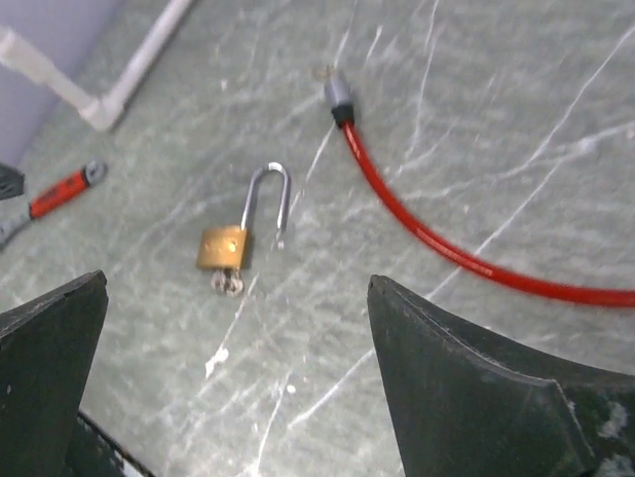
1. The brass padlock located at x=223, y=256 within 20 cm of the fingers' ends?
No.
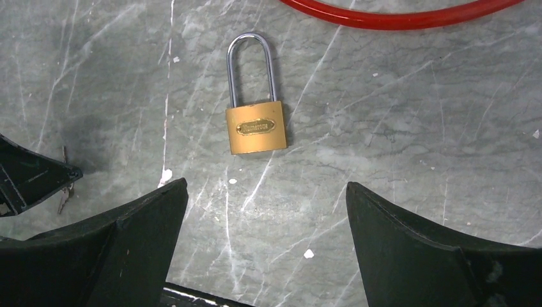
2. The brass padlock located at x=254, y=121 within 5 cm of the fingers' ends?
No.
